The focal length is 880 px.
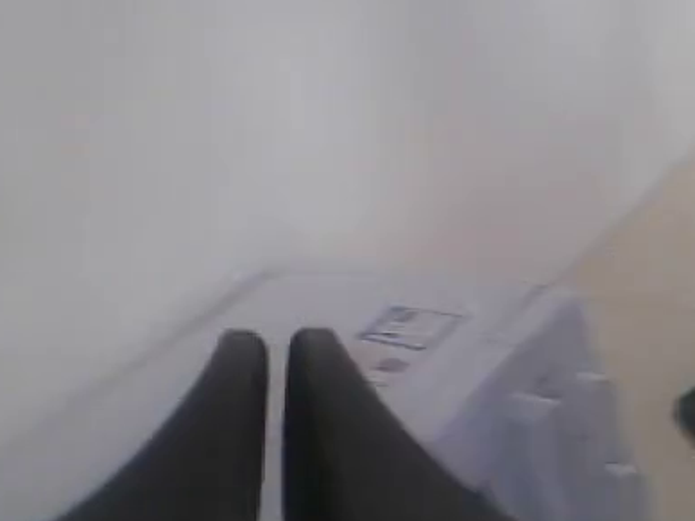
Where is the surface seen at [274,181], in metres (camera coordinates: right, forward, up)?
(-0.055, 0.668, 0.060)

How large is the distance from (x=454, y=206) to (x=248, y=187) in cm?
22.0

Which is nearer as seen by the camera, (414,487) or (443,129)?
(414,487)

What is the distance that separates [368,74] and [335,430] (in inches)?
25.06

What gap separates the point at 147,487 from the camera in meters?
0.079

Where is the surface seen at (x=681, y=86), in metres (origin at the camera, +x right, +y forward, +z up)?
(0.361, 0.977, 0.190)

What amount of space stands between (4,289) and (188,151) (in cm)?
15.6

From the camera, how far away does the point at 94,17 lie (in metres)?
0.555

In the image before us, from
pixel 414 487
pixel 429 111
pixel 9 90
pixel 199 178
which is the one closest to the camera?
pixel 414 487

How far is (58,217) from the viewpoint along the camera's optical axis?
567 millimetres

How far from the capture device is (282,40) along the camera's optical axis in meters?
0.649

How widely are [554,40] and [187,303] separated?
0.443 metres

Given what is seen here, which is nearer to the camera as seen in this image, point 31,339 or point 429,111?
point 31,339

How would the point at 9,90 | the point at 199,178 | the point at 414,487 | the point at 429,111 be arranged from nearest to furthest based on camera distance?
the point at 414,487, the point at 9,90, the point at 199,178, the point at 429,111

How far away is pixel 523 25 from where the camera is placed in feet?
2.659

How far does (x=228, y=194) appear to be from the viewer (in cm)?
64.4

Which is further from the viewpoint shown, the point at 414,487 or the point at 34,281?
the point at 34,281

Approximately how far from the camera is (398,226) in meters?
0.757

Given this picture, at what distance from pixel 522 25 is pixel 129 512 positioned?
0.792m

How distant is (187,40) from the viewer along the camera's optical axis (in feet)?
1.969

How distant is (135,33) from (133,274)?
16.6 cm

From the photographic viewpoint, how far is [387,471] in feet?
0.274

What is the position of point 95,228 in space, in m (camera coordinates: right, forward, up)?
(-0.170, 0.585, 0.021)
